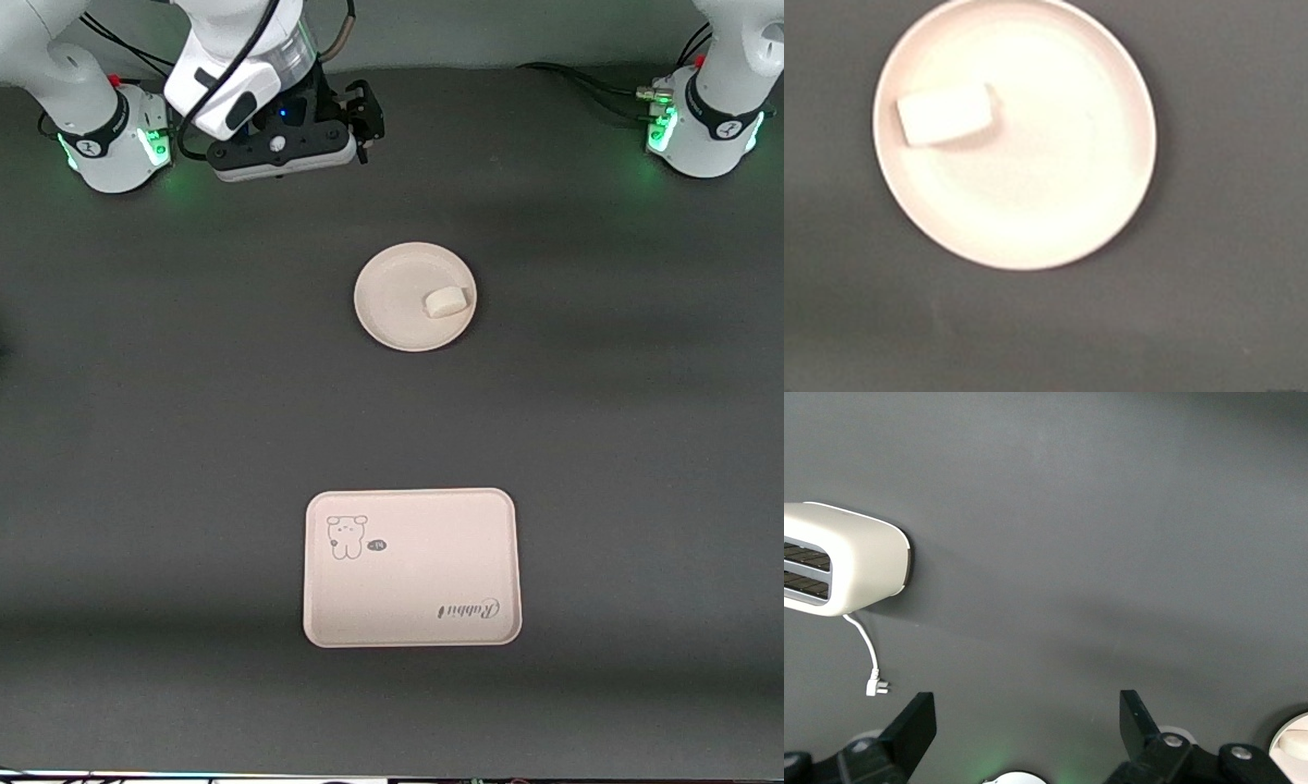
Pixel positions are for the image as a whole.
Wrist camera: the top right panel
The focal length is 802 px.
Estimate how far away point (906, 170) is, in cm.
57.0
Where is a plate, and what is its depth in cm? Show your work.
Location: (1044, 157)
Edges: (873, 130), (1156, 130)
Size in the image = 1156 - 873 = 283 px
Actual size ≈ 19.5 cm
Depth = focal length * actual size / size in the image = 802 * 19.5 / 283 = 55.3 cm
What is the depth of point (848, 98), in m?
0.583
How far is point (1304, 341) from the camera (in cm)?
59.2
